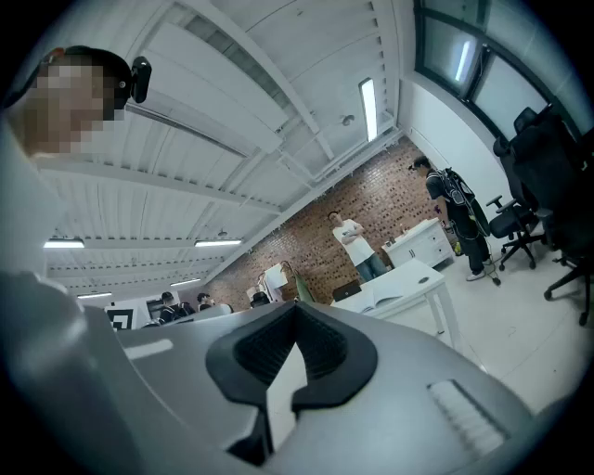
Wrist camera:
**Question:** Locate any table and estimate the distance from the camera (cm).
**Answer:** (422, 277), 61 centimeters

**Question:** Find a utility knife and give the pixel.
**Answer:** I don't see a utility knife.

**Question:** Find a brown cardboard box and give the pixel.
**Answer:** I can't tell, because I don't see any brown cardboard box.

